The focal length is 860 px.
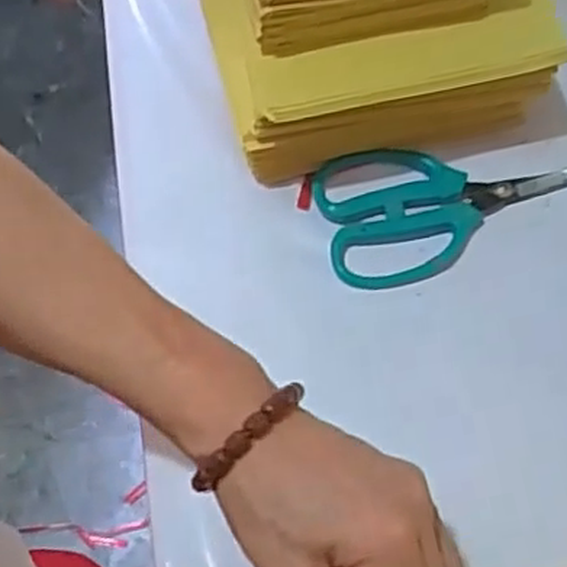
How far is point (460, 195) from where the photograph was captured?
480mm

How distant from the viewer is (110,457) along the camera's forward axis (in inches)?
52.85

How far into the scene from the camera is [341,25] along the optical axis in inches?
17.39

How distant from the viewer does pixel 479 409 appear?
1.646ft

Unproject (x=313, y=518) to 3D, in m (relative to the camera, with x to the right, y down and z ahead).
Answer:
(0.011, 0.081, 0.292)

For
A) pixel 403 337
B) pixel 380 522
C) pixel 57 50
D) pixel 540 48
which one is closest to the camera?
pixel 380 522

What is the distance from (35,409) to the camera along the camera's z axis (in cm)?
138.3

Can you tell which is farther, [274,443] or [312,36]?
[312,36]

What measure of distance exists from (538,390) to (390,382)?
0.09 m

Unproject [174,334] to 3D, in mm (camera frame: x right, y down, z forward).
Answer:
(-41, 19, 319)

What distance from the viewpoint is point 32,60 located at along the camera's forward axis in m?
1.81

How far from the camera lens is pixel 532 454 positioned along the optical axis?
1.638ft

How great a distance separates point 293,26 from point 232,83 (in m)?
0.10

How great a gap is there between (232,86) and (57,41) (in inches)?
54.87

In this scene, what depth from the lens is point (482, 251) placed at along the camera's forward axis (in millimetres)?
478

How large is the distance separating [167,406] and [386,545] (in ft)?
0.30

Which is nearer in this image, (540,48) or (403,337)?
(540,48)

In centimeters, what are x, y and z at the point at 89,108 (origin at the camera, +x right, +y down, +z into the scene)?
(-40.8, -36.8, 181.5)

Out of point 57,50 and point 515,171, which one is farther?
point 57,50

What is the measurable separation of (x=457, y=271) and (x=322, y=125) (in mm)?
111

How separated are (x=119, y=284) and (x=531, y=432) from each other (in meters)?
0.29

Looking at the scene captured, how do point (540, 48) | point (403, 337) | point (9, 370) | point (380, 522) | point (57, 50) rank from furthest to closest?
point (57, 50), point (9, 370), point (403, 337), point (540, 48), point (380, 522)

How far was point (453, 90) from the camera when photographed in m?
0.45
